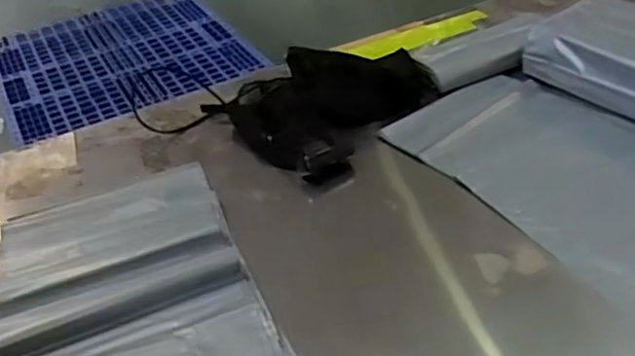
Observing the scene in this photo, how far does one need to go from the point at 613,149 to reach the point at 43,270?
0.930 metres

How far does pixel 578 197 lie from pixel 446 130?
0.252 metres

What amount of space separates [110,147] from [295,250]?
46.0 cm

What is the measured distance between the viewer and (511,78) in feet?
4.265

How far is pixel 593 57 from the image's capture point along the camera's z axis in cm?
118.5

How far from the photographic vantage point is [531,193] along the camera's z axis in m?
1.081

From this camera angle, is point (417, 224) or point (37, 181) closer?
point (417, 224)

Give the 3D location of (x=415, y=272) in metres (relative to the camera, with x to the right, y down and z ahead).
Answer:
(0.152, 0.147, 0.985)

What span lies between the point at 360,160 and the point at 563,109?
1.248 feet

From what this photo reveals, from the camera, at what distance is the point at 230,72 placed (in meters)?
2.868

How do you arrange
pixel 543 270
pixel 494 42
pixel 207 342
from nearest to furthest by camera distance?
pixel 207 342 → pixel 543 270 → pixel 494 42

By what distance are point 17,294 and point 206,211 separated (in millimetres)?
300

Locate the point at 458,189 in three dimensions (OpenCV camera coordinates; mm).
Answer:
(236, 19, 1064)

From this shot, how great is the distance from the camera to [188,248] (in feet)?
3.235

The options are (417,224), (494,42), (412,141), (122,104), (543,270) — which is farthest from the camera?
(122,104)

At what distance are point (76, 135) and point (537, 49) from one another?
36.91 inches

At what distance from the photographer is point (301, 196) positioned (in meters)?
1.135

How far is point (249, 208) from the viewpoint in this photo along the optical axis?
1.101 metres

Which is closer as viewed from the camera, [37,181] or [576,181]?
[576,181]

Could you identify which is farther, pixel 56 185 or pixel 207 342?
pixel 56 185

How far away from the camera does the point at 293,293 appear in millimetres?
981

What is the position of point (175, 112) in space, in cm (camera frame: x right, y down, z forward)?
(-29.0, -13.4, 129.9)

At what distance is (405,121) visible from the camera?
120.3 cm
